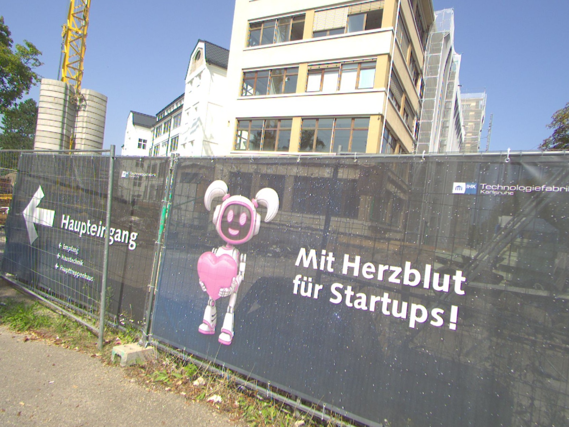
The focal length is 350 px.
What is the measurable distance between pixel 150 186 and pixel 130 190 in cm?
28

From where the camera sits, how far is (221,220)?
125 inches

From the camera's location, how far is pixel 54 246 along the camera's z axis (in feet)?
15.0

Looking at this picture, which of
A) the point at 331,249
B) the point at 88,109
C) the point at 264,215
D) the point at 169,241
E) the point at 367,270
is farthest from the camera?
the point at 88,109

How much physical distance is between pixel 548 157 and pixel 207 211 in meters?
2.58

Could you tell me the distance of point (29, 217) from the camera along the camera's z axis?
5123 mm

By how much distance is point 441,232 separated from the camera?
2.19 metres

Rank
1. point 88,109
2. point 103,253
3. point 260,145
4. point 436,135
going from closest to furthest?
1. point 436,135
2. point 103,253
3. point 88,109
4. point 260,145

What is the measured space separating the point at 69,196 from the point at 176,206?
1975 millimetres

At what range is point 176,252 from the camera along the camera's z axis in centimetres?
340

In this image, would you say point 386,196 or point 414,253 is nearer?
point 414,253

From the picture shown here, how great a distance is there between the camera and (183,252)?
3.37m

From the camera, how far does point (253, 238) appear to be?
9.84 feet

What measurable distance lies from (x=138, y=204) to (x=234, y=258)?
4.86 ft

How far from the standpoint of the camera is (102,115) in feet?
63.6

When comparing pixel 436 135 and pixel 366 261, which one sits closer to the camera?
pixel 436 135

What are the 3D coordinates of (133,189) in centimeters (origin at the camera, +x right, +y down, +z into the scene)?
(-166, -25, 390)

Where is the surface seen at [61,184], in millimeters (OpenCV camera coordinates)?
(-2823, -356, 4517)

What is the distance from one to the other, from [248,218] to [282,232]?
391 millimetres

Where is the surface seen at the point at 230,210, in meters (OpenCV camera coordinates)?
(-0.48, -0.03, 3.14)

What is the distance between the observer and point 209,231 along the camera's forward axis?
325 centimetres

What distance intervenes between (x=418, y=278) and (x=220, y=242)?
1707mm

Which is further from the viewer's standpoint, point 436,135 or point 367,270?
point 367,270
